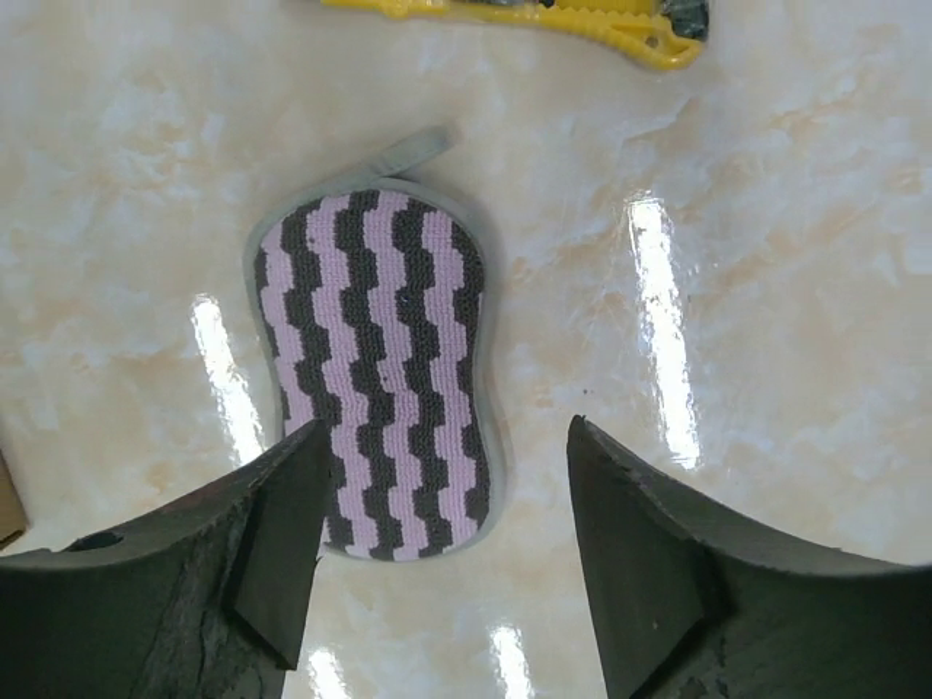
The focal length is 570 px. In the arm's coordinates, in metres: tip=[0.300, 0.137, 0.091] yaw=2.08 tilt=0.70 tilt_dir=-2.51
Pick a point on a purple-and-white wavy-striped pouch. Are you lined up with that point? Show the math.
Purple-and-white wavy-striped pouch: pixel (370, 277)
Where the gripper would land, going straight down: (470, 380)
Error right in the image ≈ -0.034 m
Error up in the image ≈ 0.037 m
Image right, in the arm's axes = (cos(yaw), sin(yaw)) = (cos(2.08), sin(2.08)) = (-0.487, 0.873)
Image up, in the arm's axes = (-sin(yaw), cos(yaw)) = (-0.873, -0.487)
Move = error right × image right + error up × image up = -0.034 × (-0.487, 0.873) + 0.037 × (-0.873, -0.487) = (-0.016, -0.048) m
Goal = tip + move = (0.300, 0.137) + (-0.016, -0.048) = (0.284, 0.089) m
Length of the move = √((-0.016)² + (-0.048)²) = 0.051 m
Lined up (within 0.02 m)? 0.051 ≥ 0.02, so no
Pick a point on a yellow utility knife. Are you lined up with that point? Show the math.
Yellow utility knife: pixel (661, 32)
Where the gripper would land, going straight down: (470, 380)
Error right in the image ≈ 0.062 m
Error up in the image ≈ 0.117 m
Image right, in the arm's axes = (cos(yaw), sin(yaw)) = (cos(2.08), sin(2.08)) = (-0.487, 0.873)
Image up, in the arm's axes = (-sin(yaw), cos(yaw)) = (-0.873, -0.487)
Move = error right × image right + error up × image up = 0.062 × (-0.487, 0.873) + 0.117 × (-0.873, -0.487) = (-0.132, -0.003) m
Goal = tip + move = (0.300, 0.137) + (-0.132, -0.003) = (0.168, 0.134) m
Length of the move = √((-0.132)² + (-0.003)²) = 0.132 m
Lined up (within 0.02 m)? 0.132 ≥ 0.02, so no
